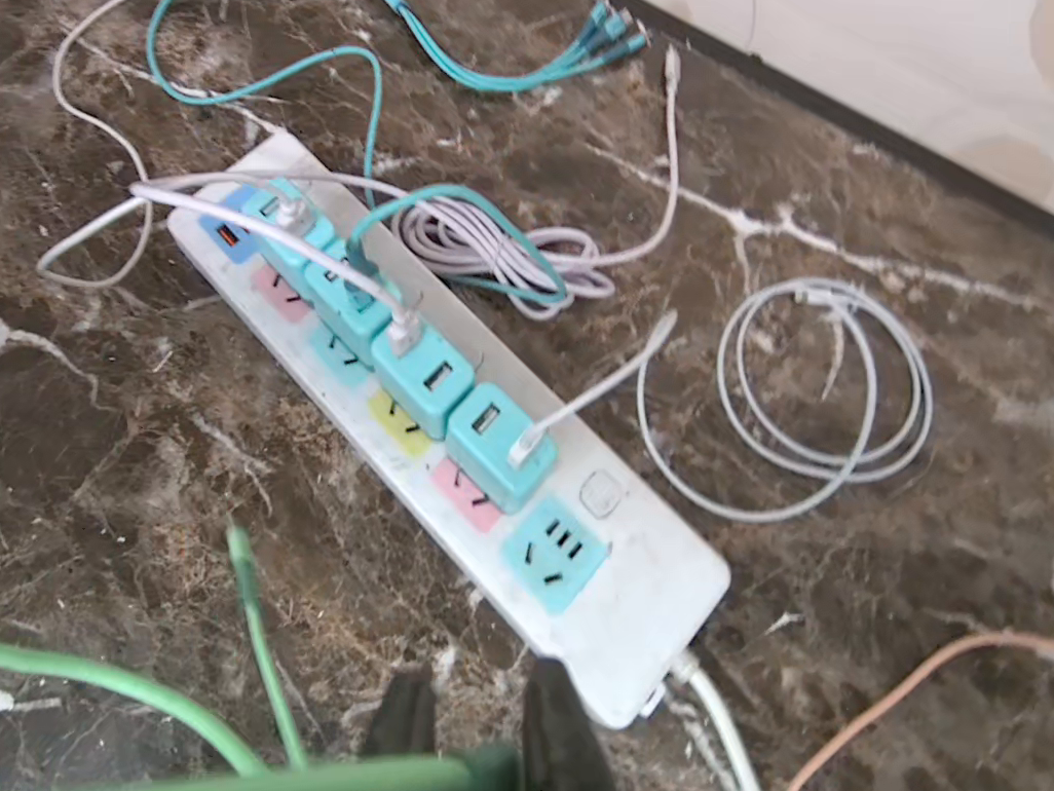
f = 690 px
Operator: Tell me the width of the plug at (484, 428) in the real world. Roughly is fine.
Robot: Roughly 4 centimetres.
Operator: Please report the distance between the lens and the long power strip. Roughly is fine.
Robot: Roughly 28 centimetres.
